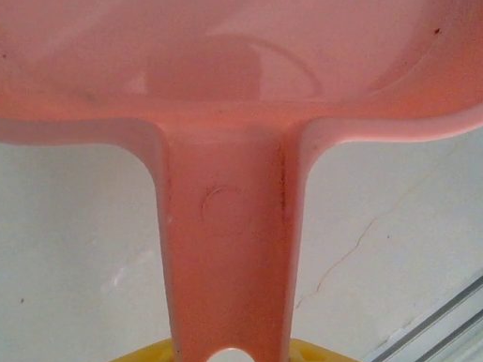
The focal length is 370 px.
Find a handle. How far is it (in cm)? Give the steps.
Location: (231, 181)
Opposite edges: (166, 287), (294, 287)
Apparent size = 294 − 166 = 128 px
True size ≈ 2.4 cm
Distance = focal length × true size / apparent size = 370 × 2.4 / 128 = 6.9 cm
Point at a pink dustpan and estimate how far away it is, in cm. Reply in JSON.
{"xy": [226, 92], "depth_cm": 9.4}
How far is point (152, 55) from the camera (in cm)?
9.0
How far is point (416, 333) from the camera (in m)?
0.238
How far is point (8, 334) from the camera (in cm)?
15.2
